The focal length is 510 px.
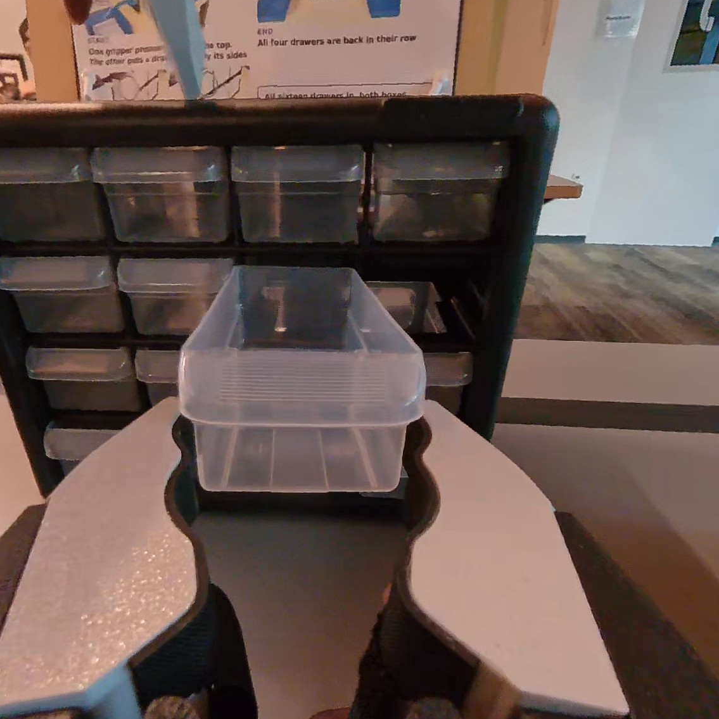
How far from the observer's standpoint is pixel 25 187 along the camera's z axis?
229mm

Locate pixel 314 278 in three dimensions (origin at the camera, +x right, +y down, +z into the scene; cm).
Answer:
(-2.3, -3.5, 24.2)

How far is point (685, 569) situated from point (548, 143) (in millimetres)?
229

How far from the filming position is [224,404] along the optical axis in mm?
107

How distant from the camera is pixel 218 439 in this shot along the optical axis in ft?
0.367

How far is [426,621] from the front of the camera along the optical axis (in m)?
0.067

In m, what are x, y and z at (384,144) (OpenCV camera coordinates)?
(0.008, -0.086, 0.230)

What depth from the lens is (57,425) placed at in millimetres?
271

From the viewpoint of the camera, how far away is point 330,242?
248 mm

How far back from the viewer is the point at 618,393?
0.482m

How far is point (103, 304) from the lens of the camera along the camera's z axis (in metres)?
0.252

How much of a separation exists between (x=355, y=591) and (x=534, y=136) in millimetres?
217

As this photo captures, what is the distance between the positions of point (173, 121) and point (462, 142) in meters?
0.117

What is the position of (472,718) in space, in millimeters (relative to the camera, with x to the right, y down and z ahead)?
(15, 47, 63)

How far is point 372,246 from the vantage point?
0.248m
